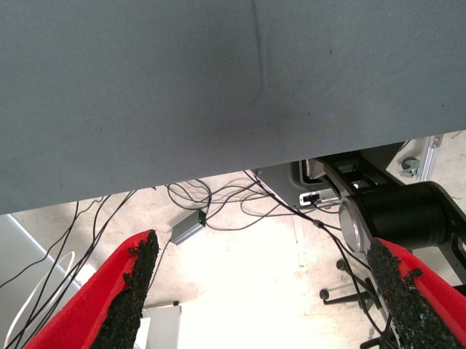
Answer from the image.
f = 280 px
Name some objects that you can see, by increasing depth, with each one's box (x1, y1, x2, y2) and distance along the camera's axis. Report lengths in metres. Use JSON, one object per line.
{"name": "black cable", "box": [244, 171, 382, 335], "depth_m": 0.721}
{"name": "gray metal box", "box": [171, 210, 206, 245], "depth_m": 1.413}

